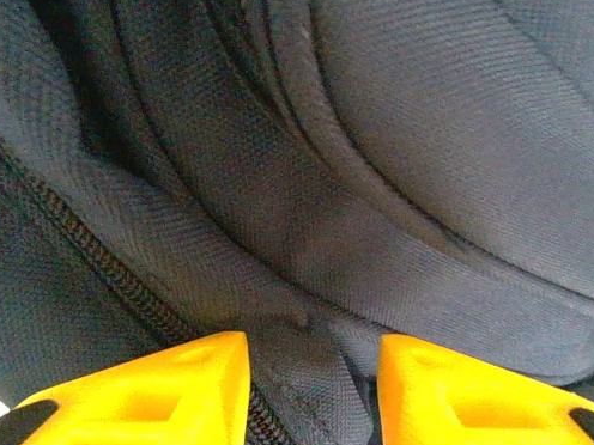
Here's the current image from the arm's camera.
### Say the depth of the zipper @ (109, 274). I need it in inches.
It's about 3.5 in away.

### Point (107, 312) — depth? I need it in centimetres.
9.3 cm from the camera.

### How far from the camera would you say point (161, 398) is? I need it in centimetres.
Depth: 7.2 cm.

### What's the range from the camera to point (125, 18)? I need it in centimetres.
About 7.8 cm from the camera.

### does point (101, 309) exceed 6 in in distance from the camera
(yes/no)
No.

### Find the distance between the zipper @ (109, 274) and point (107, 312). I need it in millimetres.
roughly 10 mm

